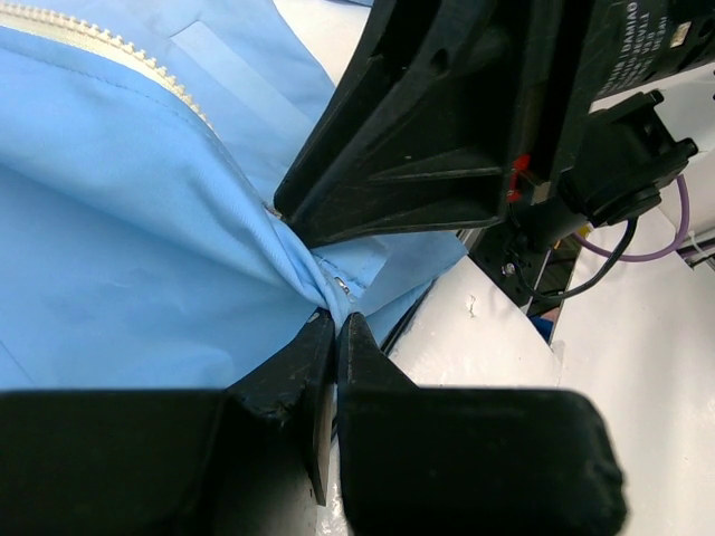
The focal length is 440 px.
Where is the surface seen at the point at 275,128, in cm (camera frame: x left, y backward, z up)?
(6.1, -32.5, 10.6)

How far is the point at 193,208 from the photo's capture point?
0.139 metres

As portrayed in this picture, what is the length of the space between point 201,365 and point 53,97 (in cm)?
12.5

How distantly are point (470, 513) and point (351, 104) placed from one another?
0.148 m

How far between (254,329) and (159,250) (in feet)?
0.182

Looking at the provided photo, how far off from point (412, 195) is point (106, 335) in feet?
0.504

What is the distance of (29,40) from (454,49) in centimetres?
12.4

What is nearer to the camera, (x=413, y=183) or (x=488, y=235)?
(x=413, y=183)

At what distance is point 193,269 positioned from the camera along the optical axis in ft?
0.648

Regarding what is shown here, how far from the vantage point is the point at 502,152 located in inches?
5.61

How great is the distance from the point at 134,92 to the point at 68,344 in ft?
0.418

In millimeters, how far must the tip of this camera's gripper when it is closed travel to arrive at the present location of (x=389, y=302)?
160

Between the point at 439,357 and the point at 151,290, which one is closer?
the point at 151,290

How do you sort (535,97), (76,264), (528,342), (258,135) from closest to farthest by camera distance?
1. (535,97)
2. (76,264)
3. (258,135)
4. (528,342)

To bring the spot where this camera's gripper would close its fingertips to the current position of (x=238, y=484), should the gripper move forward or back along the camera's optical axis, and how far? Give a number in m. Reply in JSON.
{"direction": "back", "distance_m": 0.104}

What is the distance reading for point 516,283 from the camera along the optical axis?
1.302 ft

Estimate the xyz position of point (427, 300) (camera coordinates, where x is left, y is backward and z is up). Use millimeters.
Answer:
(-53, -336, -22)

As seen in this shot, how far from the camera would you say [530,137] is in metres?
0.141

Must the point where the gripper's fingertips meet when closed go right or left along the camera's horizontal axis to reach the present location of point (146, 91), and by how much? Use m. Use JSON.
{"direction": "left", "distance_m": 0.057}

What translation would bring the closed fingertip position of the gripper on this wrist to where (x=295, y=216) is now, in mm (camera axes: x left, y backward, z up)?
(16, -10, 37)

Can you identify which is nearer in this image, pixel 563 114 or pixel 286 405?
pixel 286 405

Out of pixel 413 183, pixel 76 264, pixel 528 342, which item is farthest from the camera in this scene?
pixel 528 342

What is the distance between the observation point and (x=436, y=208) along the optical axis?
0.536 ft

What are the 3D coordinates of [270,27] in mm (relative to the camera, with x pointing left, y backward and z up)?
(70, -350, 197)

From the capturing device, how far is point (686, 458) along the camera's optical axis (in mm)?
424

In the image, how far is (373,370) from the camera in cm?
9.2

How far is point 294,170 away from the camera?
164mm
